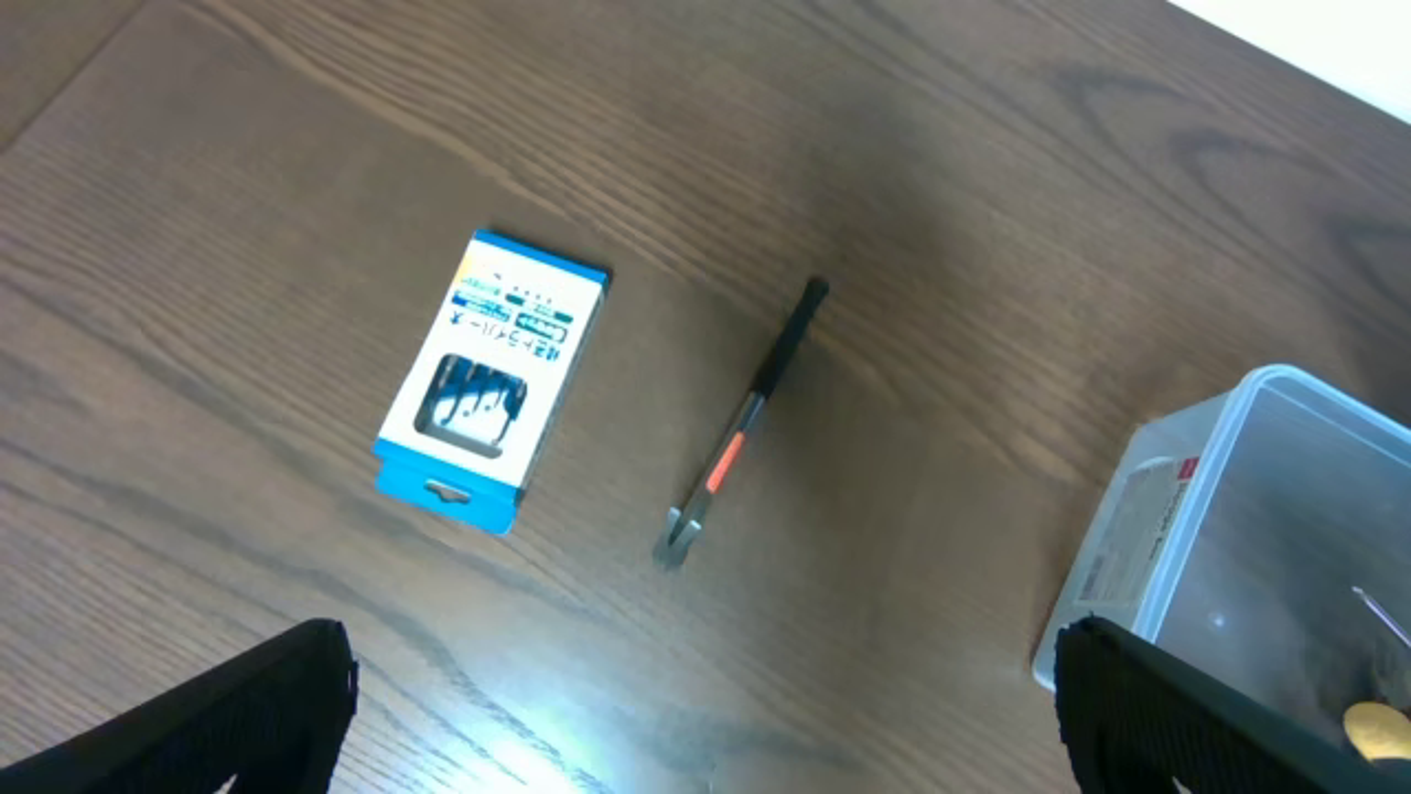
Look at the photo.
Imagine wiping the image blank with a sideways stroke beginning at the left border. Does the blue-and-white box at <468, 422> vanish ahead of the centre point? yes
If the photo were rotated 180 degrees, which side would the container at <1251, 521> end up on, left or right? left
